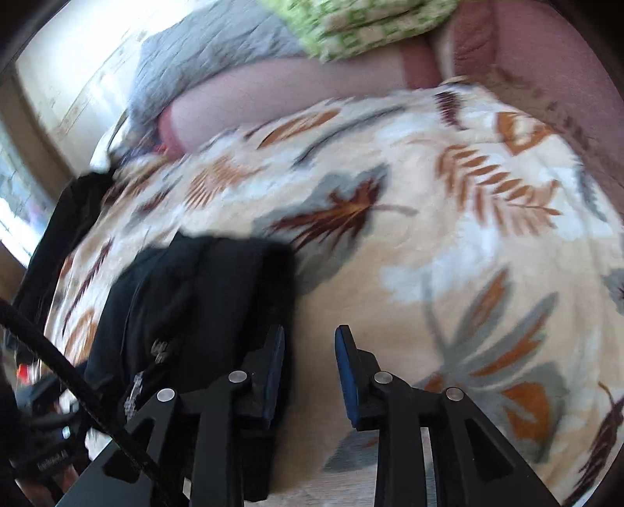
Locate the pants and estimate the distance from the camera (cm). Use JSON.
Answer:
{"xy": [203, 312], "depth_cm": 13.7}

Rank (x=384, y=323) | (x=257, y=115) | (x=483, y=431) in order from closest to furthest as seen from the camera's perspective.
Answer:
1. (x=483, y=431)
2. (x=384, y=323)
3. (x=257, y=115)

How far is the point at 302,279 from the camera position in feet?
0.608

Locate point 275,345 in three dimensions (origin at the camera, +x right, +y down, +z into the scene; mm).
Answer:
(-14, 33, 99)

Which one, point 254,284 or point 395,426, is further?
point 254,284

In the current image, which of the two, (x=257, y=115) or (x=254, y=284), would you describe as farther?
(x=257, y=115)

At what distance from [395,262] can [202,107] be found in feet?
2.077

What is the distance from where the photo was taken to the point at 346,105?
1.281 ft

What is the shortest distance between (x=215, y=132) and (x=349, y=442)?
0.686 metres

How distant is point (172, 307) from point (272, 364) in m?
0.089

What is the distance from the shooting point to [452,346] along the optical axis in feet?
0.383

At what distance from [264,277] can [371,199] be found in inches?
4.93

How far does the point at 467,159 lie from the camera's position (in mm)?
205

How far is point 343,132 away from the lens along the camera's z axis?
0.315 meters

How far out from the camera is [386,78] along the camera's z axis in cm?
40.1

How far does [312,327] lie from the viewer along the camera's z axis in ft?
0.516

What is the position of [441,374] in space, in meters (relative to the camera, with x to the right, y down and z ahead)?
(0.075, 0.060, 0.110)

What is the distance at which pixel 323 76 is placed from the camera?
417 millimetres
